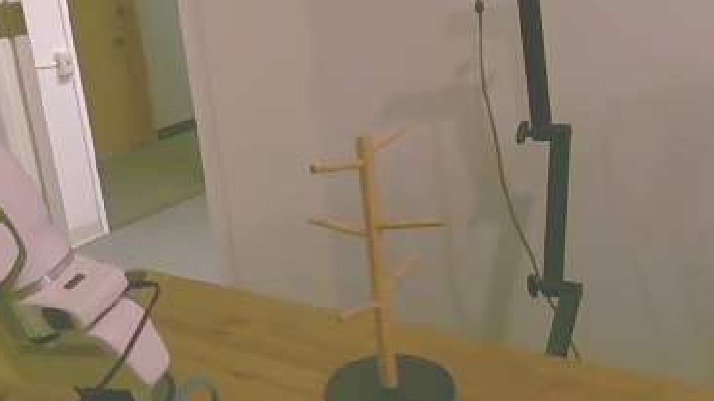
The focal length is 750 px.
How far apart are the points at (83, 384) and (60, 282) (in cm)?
12.8
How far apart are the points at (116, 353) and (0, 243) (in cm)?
13.5
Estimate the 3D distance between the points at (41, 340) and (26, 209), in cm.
12.5
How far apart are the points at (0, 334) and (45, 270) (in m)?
0.137
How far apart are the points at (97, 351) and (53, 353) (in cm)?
6.8
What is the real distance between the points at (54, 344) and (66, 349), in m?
0.015
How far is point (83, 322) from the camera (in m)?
0.625
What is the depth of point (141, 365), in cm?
64.6
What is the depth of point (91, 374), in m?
0.693
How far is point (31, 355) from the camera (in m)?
0.735
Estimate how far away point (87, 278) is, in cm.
65.7
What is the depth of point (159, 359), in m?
0.661
